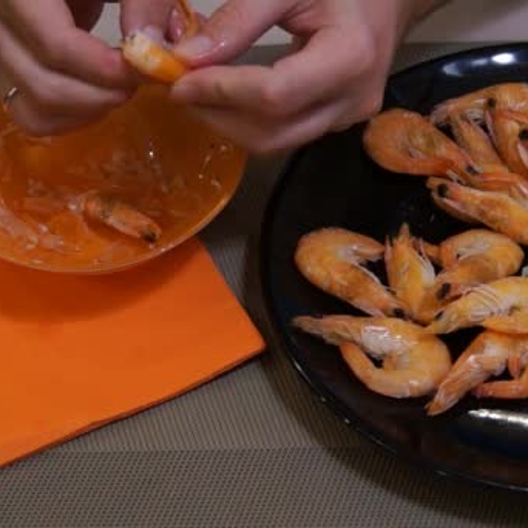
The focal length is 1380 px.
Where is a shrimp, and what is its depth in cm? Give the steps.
Position in the image: (388, 346)
Edge pixels: (294, 318), (443, 375)
Size in the image = √((443 − 294)² + (375 − 318)²) = 160 px
Actual size ≈ 7.2 cm
Depth = focal length × actual size ÷ size in the image = 1380 × 7.2 ÷ 160 = 62.1 cm
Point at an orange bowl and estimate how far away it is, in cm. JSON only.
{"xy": [79, 167], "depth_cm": 70.0}
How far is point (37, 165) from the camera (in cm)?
69.2
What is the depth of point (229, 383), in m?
0.65
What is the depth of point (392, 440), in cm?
58.9
